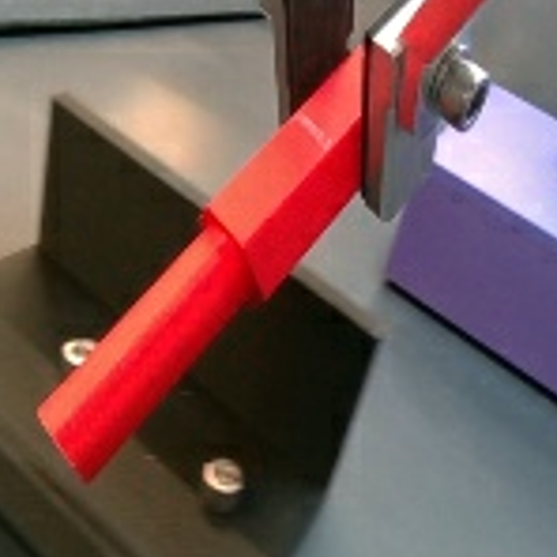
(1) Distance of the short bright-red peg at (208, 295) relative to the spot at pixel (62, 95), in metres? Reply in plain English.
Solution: In the real scene, the spot at pixel (62, 95) and the short bright-red peg at (208, 295) are separated by 0.111 metres, point to point.
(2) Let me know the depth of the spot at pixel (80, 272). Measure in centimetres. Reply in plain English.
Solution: The range from the camera to the spot at pixel (80, 272) is 20.1 centimetres.
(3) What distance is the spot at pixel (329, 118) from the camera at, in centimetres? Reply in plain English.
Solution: The spot at pixel (329, 118) lies at roughly 12.3 centimetres from the camera.
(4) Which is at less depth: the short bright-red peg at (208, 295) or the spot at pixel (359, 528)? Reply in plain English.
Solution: Of the short bright-red peg at (208, 295) and the spot at pixel (359, 528), the camera is closer to the short bright-red peg at (208, 295).
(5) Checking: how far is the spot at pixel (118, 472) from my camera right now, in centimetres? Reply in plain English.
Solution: From where the picture was taken, the spot at pixel (118, 472) is about 15.5 centimetres away.
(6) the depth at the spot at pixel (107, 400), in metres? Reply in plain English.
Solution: Measured from the camera, the spot at pixel (107, 400) is 0.105 metres away.
